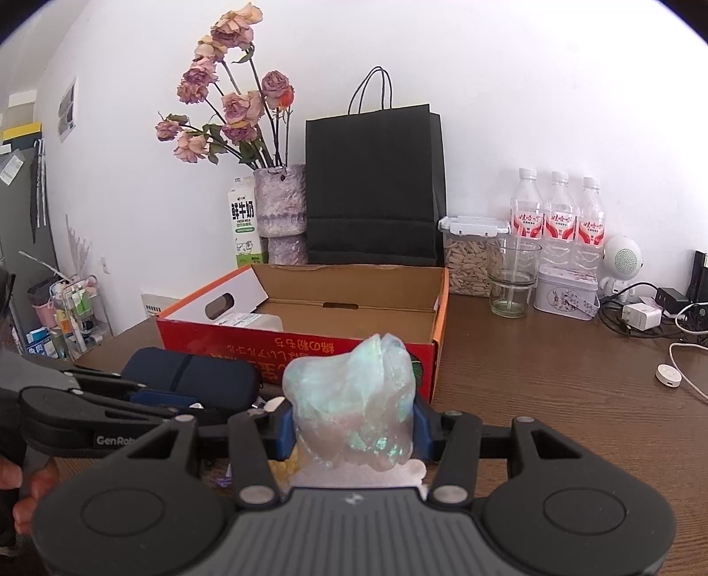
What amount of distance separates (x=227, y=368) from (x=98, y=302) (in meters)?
1.833

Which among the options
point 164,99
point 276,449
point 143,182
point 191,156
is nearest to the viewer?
point 276,449

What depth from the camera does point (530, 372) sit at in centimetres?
33.1

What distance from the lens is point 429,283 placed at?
1.541 ft

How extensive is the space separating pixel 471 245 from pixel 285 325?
0.323m

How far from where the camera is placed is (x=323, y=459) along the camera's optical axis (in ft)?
0.371

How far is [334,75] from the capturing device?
57.0cm

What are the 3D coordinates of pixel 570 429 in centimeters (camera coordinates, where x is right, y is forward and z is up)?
(19.7, 24.2, -9.9)

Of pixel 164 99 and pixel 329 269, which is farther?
pixel 164 99

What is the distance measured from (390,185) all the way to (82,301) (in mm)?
1661

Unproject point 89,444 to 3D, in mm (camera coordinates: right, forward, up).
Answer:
(-117, 102, -54)

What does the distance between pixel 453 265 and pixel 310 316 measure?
25.4cm

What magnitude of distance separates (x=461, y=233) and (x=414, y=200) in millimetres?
96

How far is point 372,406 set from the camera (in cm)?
11.0

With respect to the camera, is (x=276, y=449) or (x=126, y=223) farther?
(x=126, y=223)

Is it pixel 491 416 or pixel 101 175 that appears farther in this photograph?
pixel 101 175

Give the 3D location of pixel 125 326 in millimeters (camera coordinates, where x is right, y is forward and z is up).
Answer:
(-1211, 1432, -30)

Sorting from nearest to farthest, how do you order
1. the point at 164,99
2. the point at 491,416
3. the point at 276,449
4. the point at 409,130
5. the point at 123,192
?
1. the point at 276,449
2. the point at 491,416
3. the point at 409,130
4. the point at 164,99
5. the point at 123,192

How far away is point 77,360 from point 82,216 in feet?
5.063

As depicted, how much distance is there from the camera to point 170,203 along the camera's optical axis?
0.945 metres

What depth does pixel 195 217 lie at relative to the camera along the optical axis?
913 mm

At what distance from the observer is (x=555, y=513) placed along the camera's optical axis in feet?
0.145

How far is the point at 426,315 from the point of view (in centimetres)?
47.8
